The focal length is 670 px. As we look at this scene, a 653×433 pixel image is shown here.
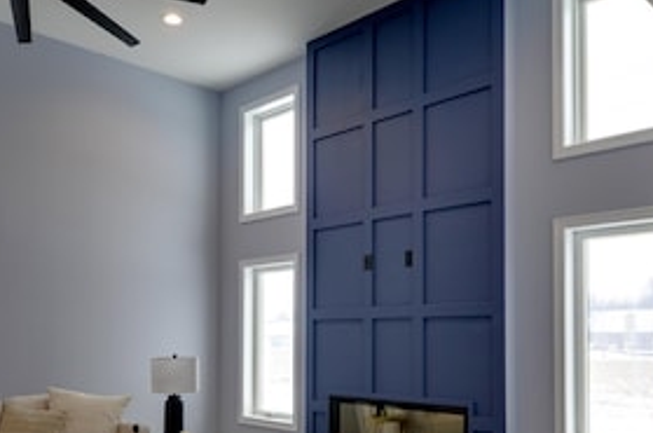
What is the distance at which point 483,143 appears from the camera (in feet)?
16.2

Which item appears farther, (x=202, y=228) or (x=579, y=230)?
(x=202, y=228)

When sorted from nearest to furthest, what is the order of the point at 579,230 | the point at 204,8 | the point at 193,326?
the point at 579,230 < the point at 204,8 < the point at 193,326

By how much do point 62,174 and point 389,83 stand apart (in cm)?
291

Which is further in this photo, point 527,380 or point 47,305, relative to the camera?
point 47,305

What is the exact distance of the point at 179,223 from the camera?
6.70 m

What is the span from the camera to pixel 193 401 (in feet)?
21.4

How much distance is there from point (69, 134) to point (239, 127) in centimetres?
178

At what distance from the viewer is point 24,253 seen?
549 cm

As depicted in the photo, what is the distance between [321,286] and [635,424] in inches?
107

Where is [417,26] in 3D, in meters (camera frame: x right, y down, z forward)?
(0.67, -1.39, 5.45)

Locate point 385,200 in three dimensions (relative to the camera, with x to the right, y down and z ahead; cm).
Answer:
(45, -10, 552)

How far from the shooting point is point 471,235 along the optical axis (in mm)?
4892

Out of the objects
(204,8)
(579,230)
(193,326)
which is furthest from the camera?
(193,326)

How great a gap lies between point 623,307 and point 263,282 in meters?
3.56

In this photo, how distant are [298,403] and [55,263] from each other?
251 centimetres

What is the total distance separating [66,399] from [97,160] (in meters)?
2.39

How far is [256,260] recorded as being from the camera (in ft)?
21.8

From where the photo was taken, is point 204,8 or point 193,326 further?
point 193,326

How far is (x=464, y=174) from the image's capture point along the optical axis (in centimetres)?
501

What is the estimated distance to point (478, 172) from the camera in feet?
16.2

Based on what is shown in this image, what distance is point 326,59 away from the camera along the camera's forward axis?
6167 millimetres

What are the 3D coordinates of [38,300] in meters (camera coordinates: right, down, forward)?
(-2.48, 0.72, 5.51)
